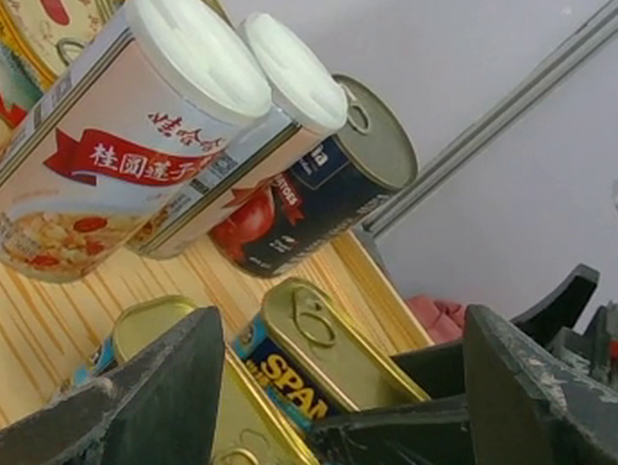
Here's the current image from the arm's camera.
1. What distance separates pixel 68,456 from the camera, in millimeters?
About 74 mm.
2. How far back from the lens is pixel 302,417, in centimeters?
Its depth is about 30.0 cm.
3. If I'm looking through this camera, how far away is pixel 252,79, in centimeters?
Pixel 252,79 sits about 27.2 cm away.
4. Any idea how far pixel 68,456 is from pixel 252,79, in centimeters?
Approximately 21.4 cm.
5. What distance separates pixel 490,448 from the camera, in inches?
Roughly 4.6 in from the viewpoint.
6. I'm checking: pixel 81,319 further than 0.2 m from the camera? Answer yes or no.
Yes
